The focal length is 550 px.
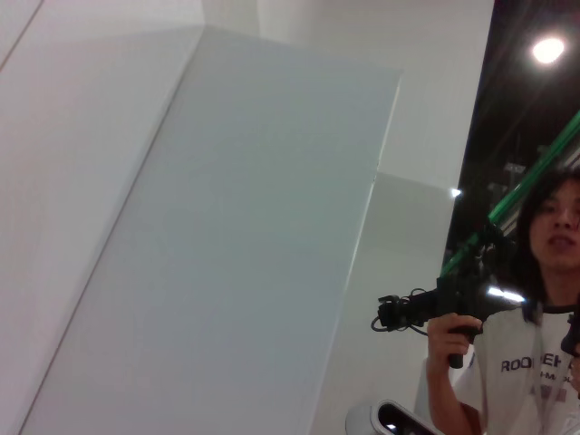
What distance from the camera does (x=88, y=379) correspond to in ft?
2.671

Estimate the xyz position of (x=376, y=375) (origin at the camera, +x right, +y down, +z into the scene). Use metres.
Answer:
(0.288, 0.484, 1.723)

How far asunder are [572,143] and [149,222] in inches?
116.83

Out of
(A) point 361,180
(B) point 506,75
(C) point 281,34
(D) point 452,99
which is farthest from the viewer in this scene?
(B) point 506,75

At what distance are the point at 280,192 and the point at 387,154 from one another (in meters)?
1.196

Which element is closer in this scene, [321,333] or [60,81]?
[60,81]

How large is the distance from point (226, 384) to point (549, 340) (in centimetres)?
60.5

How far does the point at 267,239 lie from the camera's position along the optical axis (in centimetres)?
89.7

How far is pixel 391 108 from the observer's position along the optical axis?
3.296 feet

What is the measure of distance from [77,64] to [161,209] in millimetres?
294

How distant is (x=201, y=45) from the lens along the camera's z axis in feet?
3.468

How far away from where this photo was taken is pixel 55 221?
28.98 inches

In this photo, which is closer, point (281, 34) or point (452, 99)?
point (281, 34)

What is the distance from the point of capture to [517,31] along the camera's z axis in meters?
3.520

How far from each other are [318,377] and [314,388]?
0.017 m

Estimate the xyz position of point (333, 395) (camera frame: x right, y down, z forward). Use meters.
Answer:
(0.151, 0.538, 1.699)

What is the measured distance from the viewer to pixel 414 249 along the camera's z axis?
1892 millimetres

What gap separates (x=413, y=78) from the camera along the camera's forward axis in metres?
2.196

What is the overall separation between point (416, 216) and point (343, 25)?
887mm

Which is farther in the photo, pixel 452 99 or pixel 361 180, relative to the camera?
pixel 452 99

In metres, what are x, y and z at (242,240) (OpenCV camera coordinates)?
(-0.067, 0.033, 0.897)

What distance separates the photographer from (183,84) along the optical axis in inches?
40.17

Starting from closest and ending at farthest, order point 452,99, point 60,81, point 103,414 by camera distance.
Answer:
1. point 60,81
2. point 103,414
3. point 452,99
